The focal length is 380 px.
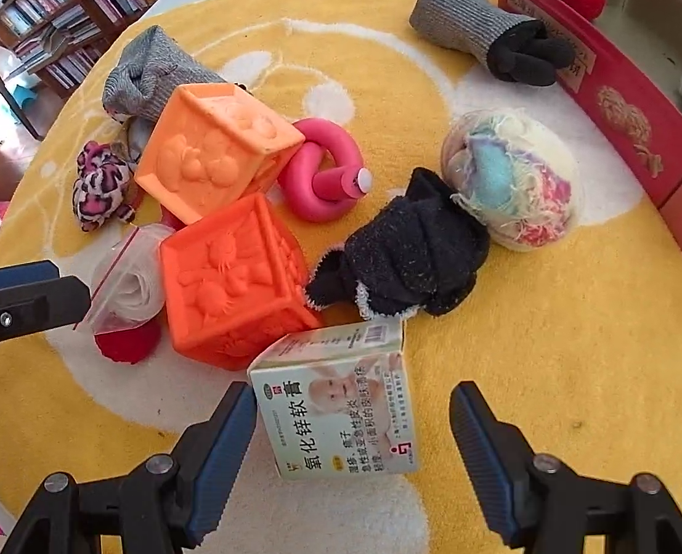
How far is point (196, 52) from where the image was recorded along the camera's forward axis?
301mm

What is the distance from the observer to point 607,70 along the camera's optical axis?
151 mm

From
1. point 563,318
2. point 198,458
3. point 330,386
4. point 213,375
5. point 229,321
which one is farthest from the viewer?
point 213,375

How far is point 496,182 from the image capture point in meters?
0.121

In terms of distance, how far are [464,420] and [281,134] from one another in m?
0.152

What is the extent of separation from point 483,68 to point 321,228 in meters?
0.162

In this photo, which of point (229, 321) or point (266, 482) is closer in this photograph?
point (229, 321)

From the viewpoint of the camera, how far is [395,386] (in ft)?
0.358

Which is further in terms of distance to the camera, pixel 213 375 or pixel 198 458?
pixel 213 375

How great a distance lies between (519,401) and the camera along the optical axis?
14.5cm

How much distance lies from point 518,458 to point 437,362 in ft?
0.284

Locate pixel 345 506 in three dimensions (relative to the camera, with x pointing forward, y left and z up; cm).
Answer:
(14.4, -0.1, -10.0)

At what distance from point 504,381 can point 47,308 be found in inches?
7.58

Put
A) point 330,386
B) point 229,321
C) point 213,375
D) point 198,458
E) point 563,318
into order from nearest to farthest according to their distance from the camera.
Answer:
point 198,458
point 330,386
point 229,321
point 563,318
point 213,375

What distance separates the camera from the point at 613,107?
0.162 meters

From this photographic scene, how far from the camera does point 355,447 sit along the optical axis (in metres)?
0.114

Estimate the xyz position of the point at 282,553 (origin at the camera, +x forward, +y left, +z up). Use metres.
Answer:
(0.140, 0.028, -0.127)

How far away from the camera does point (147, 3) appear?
113.4cm

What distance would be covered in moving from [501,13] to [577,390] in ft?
0.720

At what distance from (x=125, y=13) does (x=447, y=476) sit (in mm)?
1919

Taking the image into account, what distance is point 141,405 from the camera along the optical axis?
182 millimetres

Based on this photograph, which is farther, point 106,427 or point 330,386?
point 106,427

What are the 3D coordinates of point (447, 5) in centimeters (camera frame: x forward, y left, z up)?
(19.6, -6.8, 18.0)
